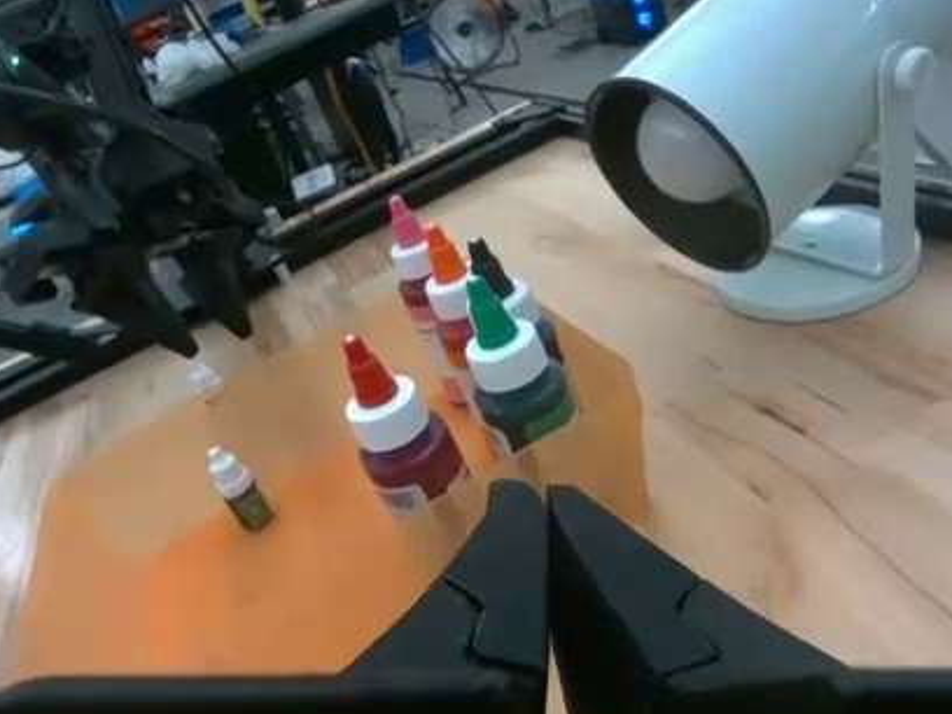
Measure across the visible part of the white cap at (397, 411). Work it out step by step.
Physical size ≈ 2.6 cm
Edges: (356, 432), (422, 399)
Size in the image = √((422 - 356)² + (432 - 399)²) = 74 px
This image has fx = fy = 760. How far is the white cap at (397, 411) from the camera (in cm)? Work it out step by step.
Distance from the camera = focal length × physical size / size in the image = 760 × 2.6 / 74 = 26.7 cm
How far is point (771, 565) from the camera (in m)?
0.27
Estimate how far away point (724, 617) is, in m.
0.07
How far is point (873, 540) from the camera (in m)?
0.27
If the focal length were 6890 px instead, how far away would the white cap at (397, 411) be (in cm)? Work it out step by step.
Distance from the camera = focal length × physical size / size in the image = 6890 × 2.6 / 74 = 242.1 cm
